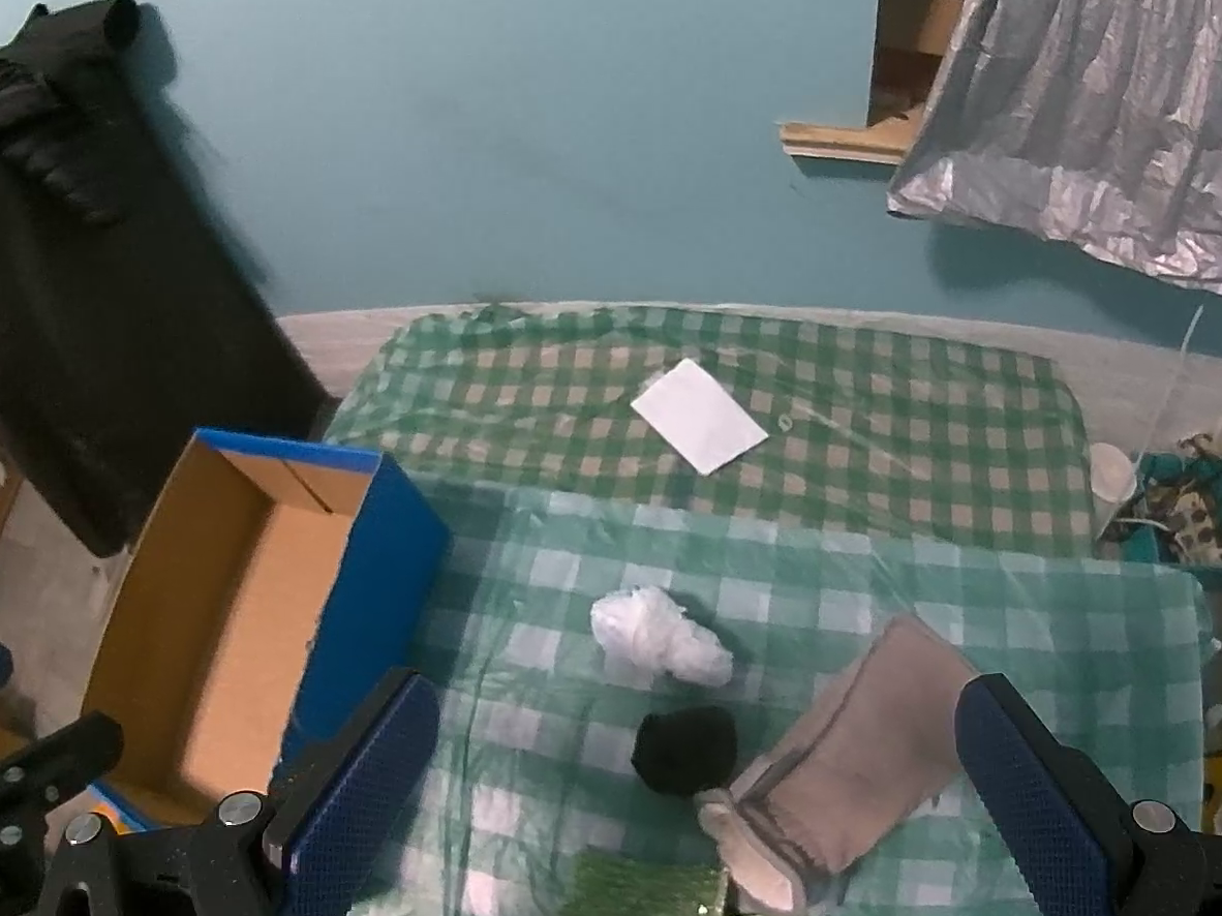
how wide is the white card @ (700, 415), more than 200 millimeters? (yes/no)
no
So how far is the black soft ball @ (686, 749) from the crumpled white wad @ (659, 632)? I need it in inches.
3.0 inches
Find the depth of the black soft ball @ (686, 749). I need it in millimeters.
344 millimeters
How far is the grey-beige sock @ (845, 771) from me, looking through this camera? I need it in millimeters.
322 millimeters
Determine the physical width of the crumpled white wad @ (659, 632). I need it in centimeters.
4.6 centimeters
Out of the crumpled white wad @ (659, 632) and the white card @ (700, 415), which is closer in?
the crumpled white wad
